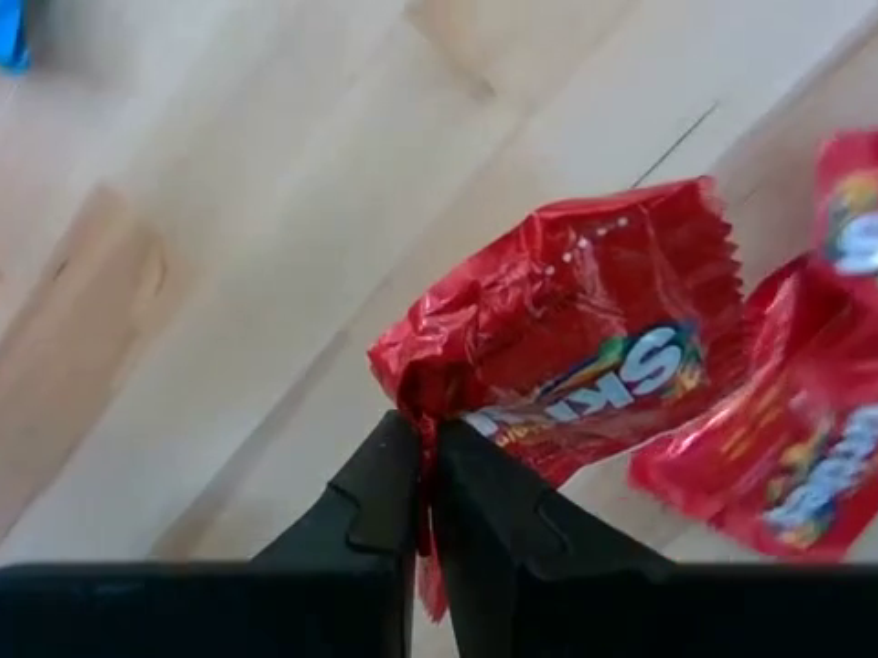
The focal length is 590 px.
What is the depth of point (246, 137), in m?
0.172
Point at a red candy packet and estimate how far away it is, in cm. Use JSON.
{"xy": [569, 344], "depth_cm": 10.0}
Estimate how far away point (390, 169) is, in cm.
16.8
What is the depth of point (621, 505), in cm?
18.6
